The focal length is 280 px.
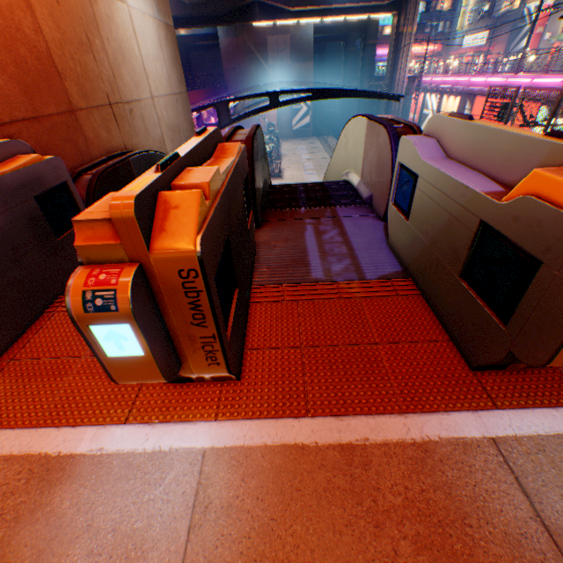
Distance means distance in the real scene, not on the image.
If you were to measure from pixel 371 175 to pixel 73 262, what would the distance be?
3.70 m

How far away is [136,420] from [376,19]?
54.0 metres

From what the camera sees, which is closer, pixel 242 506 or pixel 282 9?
pixel 242 506

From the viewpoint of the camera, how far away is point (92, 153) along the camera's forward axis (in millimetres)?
4160

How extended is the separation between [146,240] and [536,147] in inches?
76.6

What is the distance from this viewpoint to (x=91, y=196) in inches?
133

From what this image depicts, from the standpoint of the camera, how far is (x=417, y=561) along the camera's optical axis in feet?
3.60

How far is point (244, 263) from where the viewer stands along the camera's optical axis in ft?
7.30

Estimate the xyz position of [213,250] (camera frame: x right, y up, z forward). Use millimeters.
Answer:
(-308, 141, 1271)

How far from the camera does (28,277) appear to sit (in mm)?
2291

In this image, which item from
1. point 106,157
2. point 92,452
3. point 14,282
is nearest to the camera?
point 92,452

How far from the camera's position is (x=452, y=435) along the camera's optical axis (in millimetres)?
1464

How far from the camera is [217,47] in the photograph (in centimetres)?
5144

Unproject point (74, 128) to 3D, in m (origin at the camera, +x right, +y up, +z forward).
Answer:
(-2.80, 2.07, 3.81)

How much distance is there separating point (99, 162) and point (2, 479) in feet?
12.9

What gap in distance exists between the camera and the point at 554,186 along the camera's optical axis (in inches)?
46.4

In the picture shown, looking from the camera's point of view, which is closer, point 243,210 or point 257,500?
point 257,500

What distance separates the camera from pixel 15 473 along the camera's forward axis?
1425 mm

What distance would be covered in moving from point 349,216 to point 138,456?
3.27 m

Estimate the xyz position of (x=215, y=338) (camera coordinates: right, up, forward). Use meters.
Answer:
(-0.32, -0.28, 1.37)

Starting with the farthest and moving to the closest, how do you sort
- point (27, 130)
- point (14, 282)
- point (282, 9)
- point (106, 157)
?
1. point (282, 9)
2. point (106, 157)
3. point (27, 130)
4. point (14, 282)

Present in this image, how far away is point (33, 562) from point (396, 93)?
40.5 m
